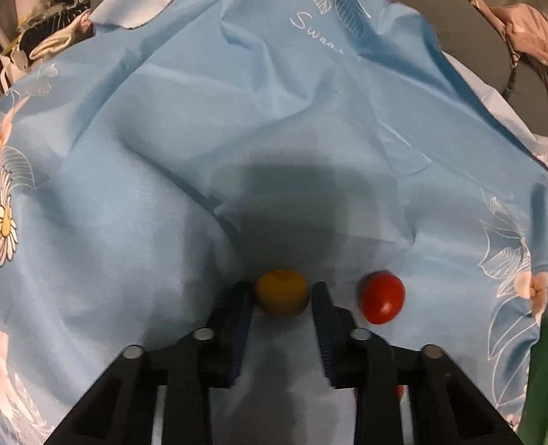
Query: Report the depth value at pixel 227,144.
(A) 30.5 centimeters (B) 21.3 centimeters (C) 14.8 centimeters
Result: (C)
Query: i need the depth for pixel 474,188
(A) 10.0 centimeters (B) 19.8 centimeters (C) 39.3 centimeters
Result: (B)
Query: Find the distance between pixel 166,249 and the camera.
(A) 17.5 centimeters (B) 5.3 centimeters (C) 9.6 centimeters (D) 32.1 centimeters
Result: (C)
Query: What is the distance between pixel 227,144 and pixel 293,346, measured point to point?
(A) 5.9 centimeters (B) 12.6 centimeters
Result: (B)
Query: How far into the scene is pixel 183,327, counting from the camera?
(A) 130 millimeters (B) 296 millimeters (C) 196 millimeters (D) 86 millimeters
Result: (D)
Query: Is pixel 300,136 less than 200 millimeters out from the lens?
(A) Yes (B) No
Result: (A)
